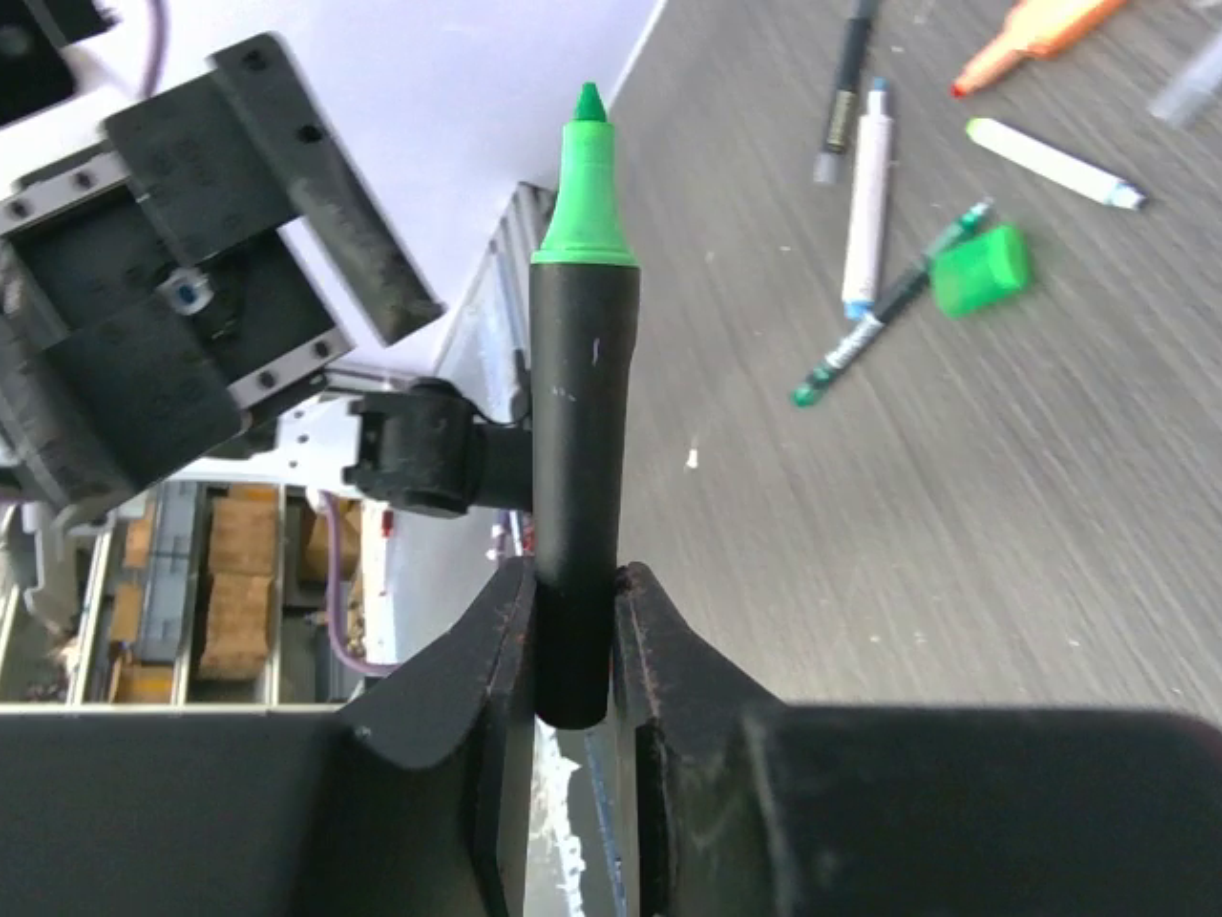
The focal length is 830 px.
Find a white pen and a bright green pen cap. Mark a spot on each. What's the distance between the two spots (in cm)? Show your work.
White pen: at (865, 224), depth ≈ 36.9 cm
Bright green pen cap: at (984, 268), depth ≈ 30.5 cm
Gap in the image plane ≈ 4.2 cm
Depth gap = 36.9 − 30.5 = 6.4 cm
Distance = √(gap in the image plane² + depth gap²) = √(4.2² + 6.4²) = 7.7 cm
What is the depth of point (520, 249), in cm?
76.7
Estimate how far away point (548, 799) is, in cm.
57.3
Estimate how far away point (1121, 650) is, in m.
0.26
